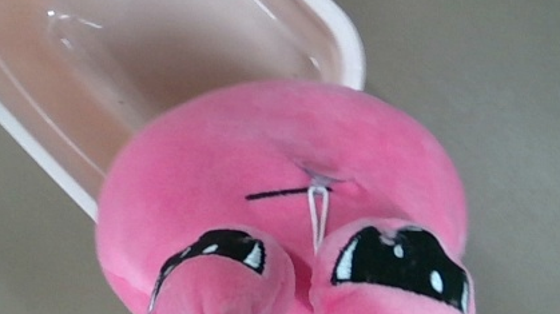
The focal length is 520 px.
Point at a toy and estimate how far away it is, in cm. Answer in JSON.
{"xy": [288, 213], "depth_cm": 20.8}
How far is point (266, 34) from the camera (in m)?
0.496
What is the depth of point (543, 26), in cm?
45.3
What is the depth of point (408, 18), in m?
0.473
